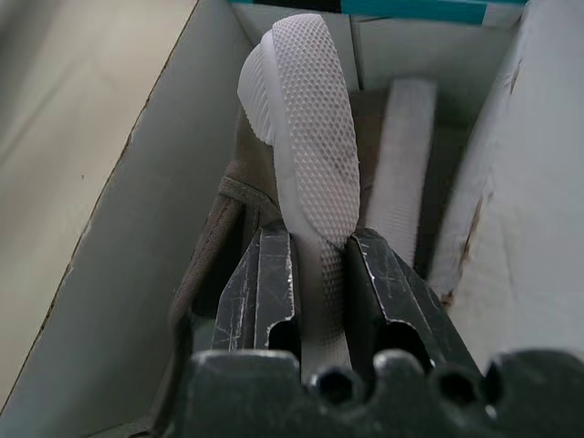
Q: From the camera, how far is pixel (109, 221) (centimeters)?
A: 15.3 centimeters
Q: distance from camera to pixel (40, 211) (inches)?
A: 10.1 inches
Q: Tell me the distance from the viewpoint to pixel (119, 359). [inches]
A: 6.9 inches
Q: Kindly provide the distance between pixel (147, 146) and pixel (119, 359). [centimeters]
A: 10.5 centimeters
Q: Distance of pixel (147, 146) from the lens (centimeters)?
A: 16.0 centimeters
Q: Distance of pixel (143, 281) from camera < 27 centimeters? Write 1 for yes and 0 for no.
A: 1
